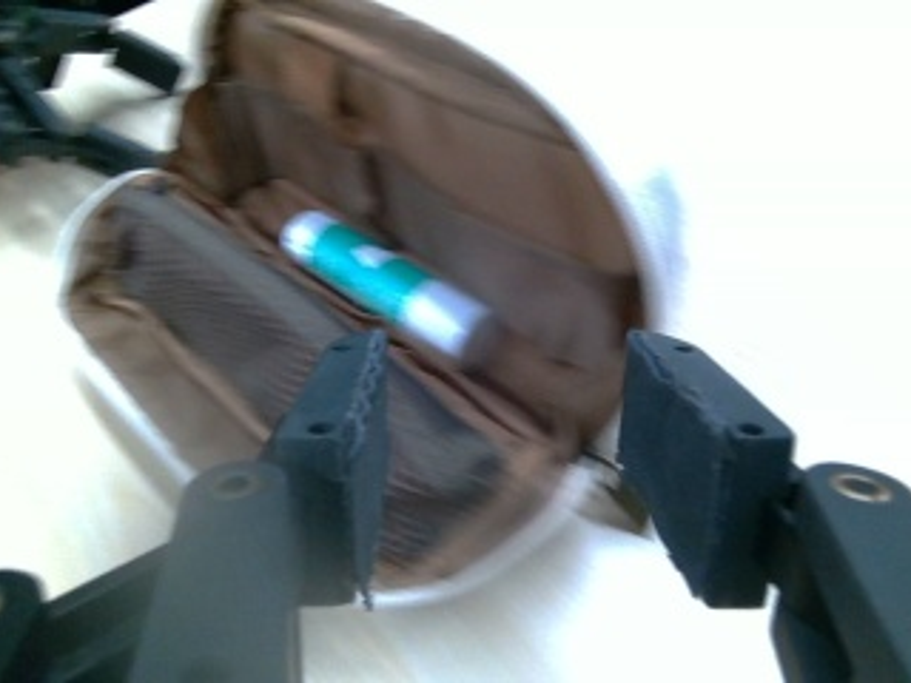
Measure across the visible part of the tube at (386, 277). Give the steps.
Real span ≈ 2.2 cm
Edges: (369, 307), (400, 256)
Span in the image = sqrt((400 - 369)^2 + (307 - 256)^2) = 60 px
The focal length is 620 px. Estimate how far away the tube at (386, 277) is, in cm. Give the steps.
Distance = focal length * real span / span in the image = 620 * 2.2 / 60 = 22.7 cm
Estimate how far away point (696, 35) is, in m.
0.361
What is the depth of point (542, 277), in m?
0.185
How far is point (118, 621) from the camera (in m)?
0.063
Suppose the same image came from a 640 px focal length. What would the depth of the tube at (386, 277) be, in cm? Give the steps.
Distance = focal length * real span / span in the image = 640 * 2.2 / 60 = 23.5 cm
